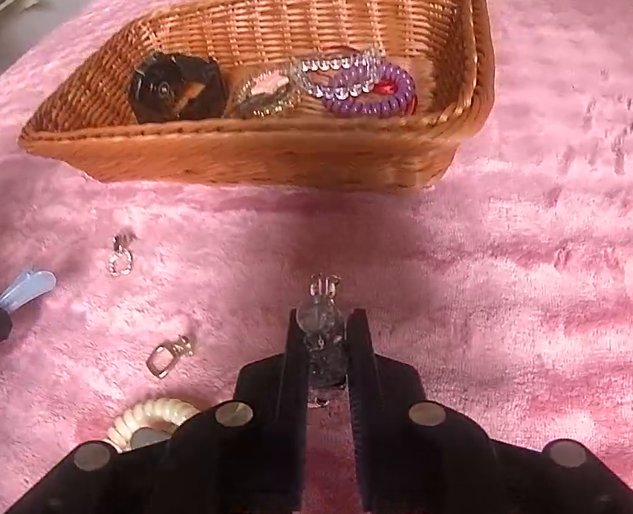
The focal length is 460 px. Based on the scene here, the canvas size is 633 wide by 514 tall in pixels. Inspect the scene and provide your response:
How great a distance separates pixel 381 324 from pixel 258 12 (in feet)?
0.88

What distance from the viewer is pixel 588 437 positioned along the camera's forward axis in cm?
13.4

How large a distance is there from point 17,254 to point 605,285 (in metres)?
0.34

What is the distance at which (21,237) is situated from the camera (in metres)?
0.27

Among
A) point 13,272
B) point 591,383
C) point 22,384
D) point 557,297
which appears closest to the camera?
point 591,383

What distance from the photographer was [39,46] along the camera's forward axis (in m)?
0.62

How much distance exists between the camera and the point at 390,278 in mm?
198

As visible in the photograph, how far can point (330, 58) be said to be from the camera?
262mm

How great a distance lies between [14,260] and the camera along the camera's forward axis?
26.0cm

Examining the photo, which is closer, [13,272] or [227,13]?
[13,272]

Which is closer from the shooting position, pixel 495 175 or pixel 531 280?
pixel 531 280

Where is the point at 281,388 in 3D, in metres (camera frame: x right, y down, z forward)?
(-0.007, 0.027, 0.090)

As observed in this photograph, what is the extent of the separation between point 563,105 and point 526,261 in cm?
12.9

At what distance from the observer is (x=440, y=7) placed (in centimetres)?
27.5

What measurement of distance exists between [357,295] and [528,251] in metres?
0.08

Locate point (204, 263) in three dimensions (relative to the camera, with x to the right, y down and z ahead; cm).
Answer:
(-5.6, 0.4, 22.6)

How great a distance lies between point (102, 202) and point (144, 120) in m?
0.06

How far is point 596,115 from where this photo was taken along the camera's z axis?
23.6 centimetres

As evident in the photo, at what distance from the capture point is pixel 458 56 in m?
0.22

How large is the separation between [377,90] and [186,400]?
0.19 m

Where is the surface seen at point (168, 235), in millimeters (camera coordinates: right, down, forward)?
(-82, -11, 244)

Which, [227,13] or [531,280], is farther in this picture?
[227,13]

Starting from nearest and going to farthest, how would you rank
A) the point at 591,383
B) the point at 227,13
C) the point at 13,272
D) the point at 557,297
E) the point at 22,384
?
the point at 591,383 < the point at 557,297 < the point at 22,384 < the point at 13,272 < the point at 227,13
